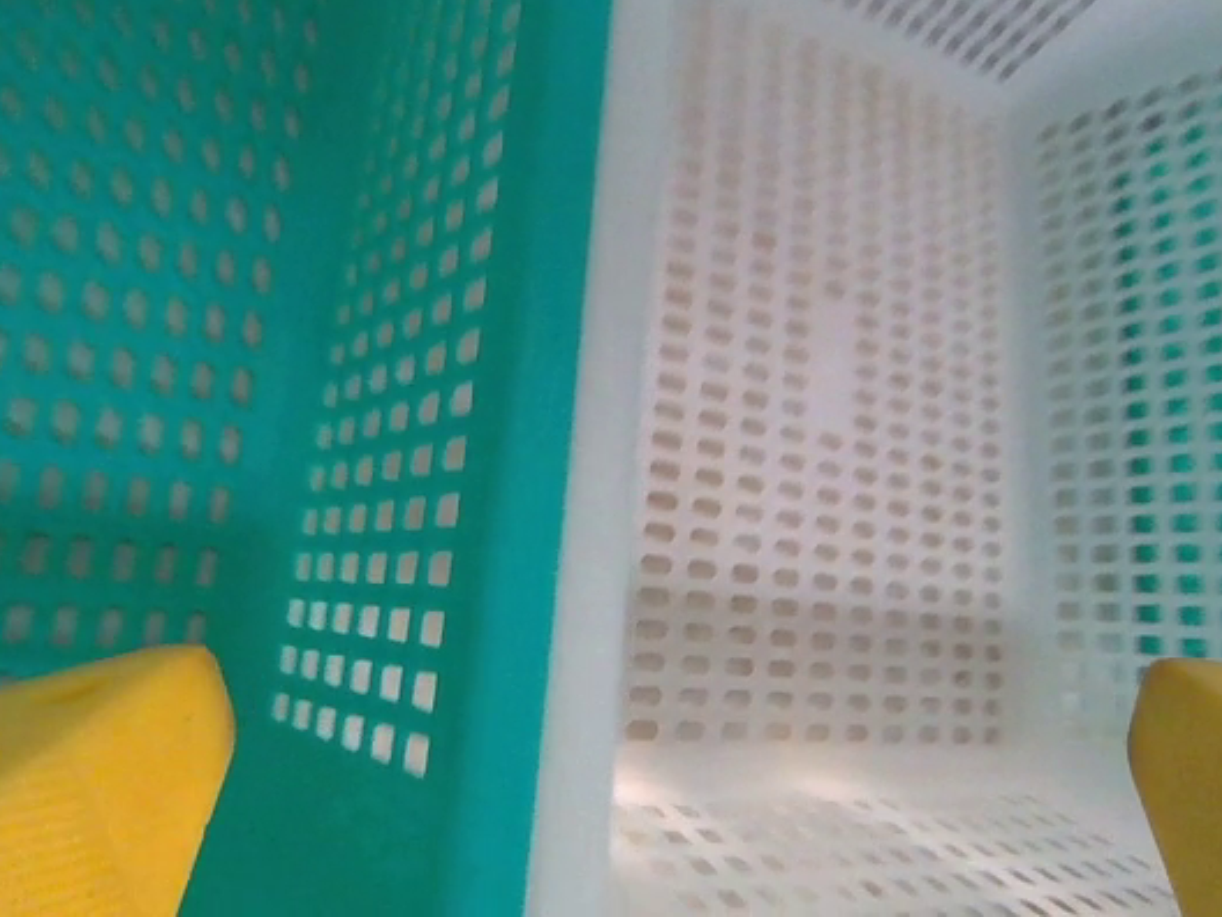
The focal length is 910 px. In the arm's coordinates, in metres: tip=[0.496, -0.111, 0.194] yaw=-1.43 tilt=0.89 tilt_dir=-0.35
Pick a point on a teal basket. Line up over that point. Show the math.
Teal basket: at (278, 49)
Going straight down, the gripper lands at: (471, 680)
Offset right in the image ≈ -0.039 m
Offset up in the image ≈ 0.163 m
Image right, in the arm's axes = (cos(yaw), sin(yaw)) = (cos(-1.43), sin(-1.43)) = (0.140, -0.990)
Image up, in the arm's axes = (-sin(yaw), cos(yaw)) = (0.990, 0.140)
Move = offset right × image right + offset up × image up = -0.039 × (0.140, -0.990) + 0.163 × (0.990, 0.140) = (0.156, 0.061) m
New position = tip + move = (0.496, -0.111) + (0.156, 0.061) = (0.652, -0.050) m
Length of the move = √(0.156² + 0.061²) = 0.168 m
Lined up to begin with (within 0.02 m)? 0.168 ≥ 0.02, so no
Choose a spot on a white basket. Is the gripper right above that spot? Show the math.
White basket: at (994, 431)
Going straight down, the gripper lands at: (471, 680)
Offset right in the image ≈ 0.233 m
Offset up in the image ≈ 0.088 m
Image right, in the arm's axes = (cos(yaw), sin(yaw)) = (cos(-1.43), sin(-1.43)) = (0.140, -0.990)
Image up, in the arm's axes = (-sin(yaw), cos(yaw)) = (0.990, 0.140)
Move = offset right × image right + offset up × image up = 0.233 × (0.140, -0.990) + 0.088 × (0.990, 0.140) = (0.120, -0.218) m
New position = tip + move = (0.496, -0.111) + (0.120, -0.218) = (0.616, -0.329) m
Length of the move = √(0.120² + (-0.218)²) = 0.249 m
Lined up (within 0.02 m)? 0.249 ≥ 0.02, so no
